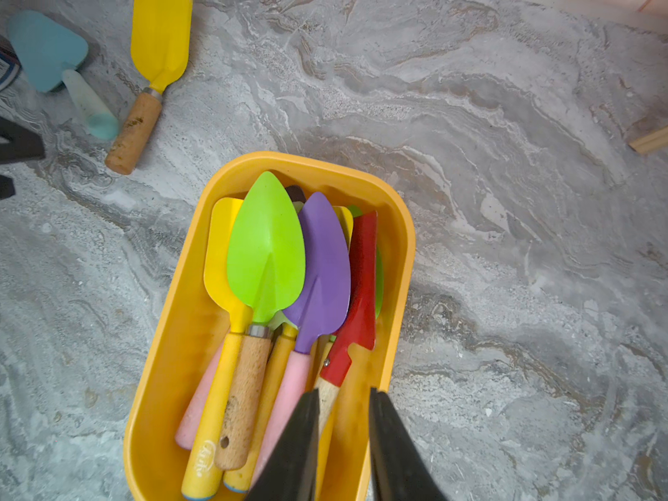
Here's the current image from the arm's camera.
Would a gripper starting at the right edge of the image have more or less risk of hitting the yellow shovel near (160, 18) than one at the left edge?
less

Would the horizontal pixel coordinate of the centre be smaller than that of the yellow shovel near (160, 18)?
no

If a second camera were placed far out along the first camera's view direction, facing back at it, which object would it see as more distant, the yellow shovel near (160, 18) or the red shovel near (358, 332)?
the red shovel

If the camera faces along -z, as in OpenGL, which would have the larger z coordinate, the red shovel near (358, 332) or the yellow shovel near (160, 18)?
the red shovel

